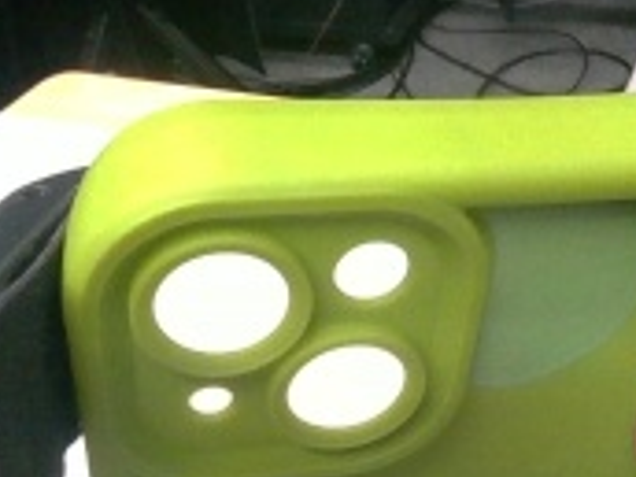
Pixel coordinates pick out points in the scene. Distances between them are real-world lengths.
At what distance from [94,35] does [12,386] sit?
5.367ft

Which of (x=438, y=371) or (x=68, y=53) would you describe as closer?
(x=438, y=371)

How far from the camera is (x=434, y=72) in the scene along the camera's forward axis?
1.788 meters

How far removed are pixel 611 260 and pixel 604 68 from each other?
5.715ft

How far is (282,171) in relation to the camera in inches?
2.80

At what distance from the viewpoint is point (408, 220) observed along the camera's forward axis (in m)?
0.073

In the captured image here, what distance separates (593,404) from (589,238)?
2.2 centimetres

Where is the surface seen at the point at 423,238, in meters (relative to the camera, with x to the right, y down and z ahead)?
(0.010, 0.000, 0.074)

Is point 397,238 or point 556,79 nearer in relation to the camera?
point 397,238

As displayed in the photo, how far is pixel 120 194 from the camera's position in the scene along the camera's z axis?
7.3 centimetres

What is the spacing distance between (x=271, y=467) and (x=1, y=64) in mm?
1537

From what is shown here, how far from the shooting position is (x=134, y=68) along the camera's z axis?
1644 millimetres

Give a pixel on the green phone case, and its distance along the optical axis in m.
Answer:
(430, 353), 0.081 m

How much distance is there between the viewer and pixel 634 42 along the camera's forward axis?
1.726 meters

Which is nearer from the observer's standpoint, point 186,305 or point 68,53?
point 186,305

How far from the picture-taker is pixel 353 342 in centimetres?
7.8

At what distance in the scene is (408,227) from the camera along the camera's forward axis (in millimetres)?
74

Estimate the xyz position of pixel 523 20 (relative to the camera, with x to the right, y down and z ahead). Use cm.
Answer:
(49.4, -52.4, 187.8)
